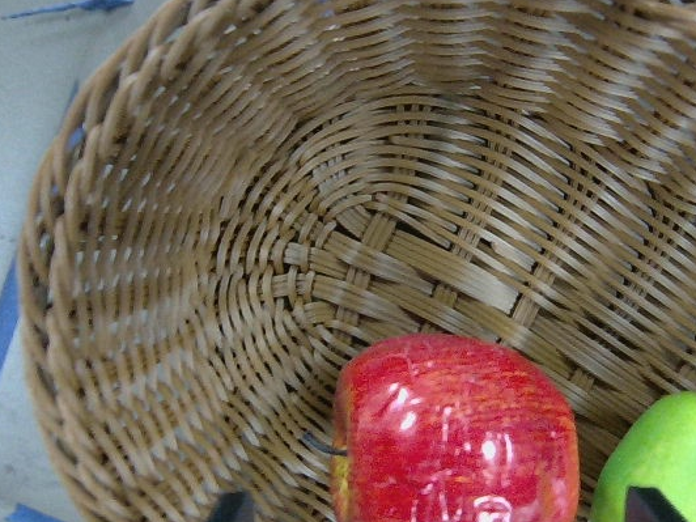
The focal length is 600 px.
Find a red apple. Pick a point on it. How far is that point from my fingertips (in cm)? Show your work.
Where the fingertips would meet: at (437, 508), depth ≈ 16.0 cm
Red apple: at (454, 484), depth ≈ 16.2 cm
Forward = object depth − fingertip depth = 16.2 − 16.0 = 0.2 cm
Right of the fingertips ≈ 0.5 cm
Down from the fingertips ≈ -0.6 cm
Straight-line distance = √(forward² + right² + down²) = √(0.2² + 0.5² + (-0.6)²) = 0.8 cm
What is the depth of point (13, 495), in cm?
24.8
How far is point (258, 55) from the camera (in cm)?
18.1
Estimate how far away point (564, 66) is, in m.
0.197
